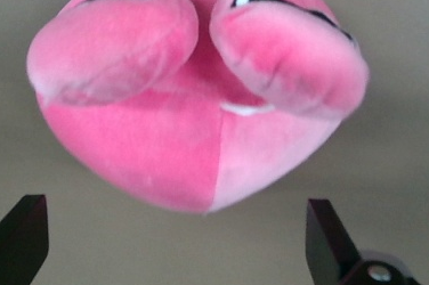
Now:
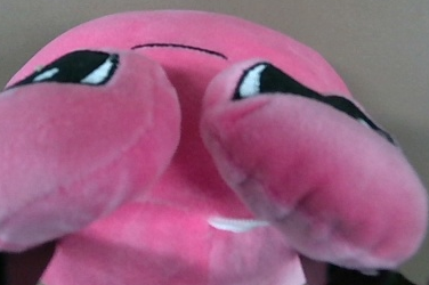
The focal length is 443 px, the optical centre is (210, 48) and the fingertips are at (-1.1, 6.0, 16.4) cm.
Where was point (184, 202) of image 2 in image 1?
[201, 91]
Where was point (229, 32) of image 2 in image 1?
out of view
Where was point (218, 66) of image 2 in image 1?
out of view
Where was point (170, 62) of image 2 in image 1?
out of view
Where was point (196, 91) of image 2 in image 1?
[207, 11]
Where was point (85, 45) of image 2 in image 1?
out of view
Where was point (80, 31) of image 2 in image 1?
out of view
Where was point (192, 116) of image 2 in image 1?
[205, 26]
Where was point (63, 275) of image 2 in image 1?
[112, 155]
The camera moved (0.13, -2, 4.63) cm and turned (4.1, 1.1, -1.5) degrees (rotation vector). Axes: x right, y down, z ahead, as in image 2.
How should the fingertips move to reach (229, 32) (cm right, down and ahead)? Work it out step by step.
In image 1: out of view, so can't triangulate
Estimated depth ~ 18.5 cm
Right of the camera = (x - centre x) * depth / focal length = (229 - 210) * 18.5 / 443 = 0.8 cm
Down from the camera = (y - centre y) * depth / focal length = (32 - 48) * 18.5 / 443 = -0.7 cm
From the fingertips = (right, down, depth) - fingertips = (0.8, -0.7, 18.5) - (-1.1, 6.0, 16.4) = (1.9, -6.7, 2.1) cm
Would closing now pinch that exact spot? no
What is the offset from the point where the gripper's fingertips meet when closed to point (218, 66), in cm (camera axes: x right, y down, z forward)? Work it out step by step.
In image 1: out of view, so can't triangulate
Estimated depth ~ 16.1 cm
Right of the camera = (x - centre x) * depth / focal length = (218 - 210) * 16.1 / 443 = 0.3 cm
Down from the camera = (y - centre y) * depth / focal length = (66 - 48) * 16.1 / 443 = 0.7 cm
From the fingertips = (right, down, depth) - fingertips = (0.3, 0.7, 16.1) - (-1.1, 6.0, 16.4) = (1.4, -5.3, -0.3) cm
Would closing now pinch that exact spot? no
